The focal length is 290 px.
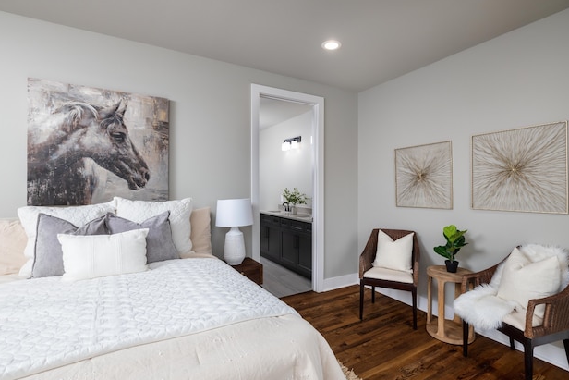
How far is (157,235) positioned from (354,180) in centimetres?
264

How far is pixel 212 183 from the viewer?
2.93m

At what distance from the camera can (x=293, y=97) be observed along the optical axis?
3.39 meters

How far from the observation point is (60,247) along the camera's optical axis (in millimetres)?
1799

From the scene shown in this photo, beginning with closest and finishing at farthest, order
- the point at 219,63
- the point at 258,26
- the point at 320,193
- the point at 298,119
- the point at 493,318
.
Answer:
the point at 493,318, the point at 258,26, the point at 219,63, the point at 320,193, the point at 298,119

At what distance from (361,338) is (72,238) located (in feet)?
7.68

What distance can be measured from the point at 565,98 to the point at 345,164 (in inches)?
84.0

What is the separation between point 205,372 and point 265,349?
0.23m

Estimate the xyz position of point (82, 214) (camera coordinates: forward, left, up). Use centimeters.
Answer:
(204, 143, -18)

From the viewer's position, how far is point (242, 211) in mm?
2715

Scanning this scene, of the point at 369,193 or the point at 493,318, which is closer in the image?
the point at 493,318

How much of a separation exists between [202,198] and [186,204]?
41cm

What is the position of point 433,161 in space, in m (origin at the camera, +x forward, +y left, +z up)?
(3.05, -1.58, 0.30)

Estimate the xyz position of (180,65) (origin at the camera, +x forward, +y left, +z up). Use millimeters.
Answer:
(2789, 1001, 1201)

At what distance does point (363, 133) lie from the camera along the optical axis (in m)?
3.88

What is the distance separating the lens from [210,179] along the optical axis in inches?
115

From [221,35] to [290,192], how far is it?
321 cm

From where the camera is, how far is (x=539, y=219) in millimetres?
2275

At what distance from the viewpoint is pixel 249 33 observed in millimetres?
2431

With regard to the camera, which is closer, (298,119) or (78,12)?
(78,12)

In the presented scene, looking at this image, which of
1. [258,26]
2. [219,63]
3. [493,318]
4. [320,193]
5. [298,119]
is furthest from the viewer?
[298,119]

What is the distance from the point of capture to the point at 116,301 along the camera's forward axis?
135 cm

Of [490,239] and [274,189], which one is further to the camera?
[274,189]
